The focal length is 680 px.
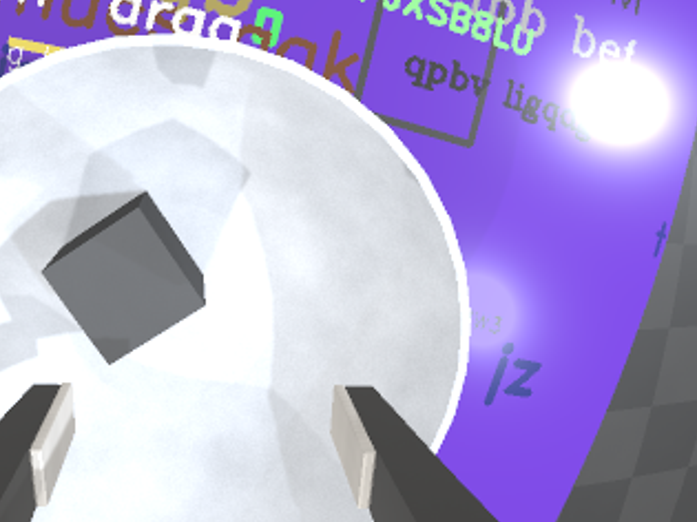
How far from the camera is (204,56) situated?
0.565 feet

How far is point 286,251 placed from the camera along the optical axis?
0.785 ft

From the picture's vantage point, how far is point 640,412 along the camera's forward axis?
305 mm

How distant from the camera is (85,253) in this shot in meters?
0.189
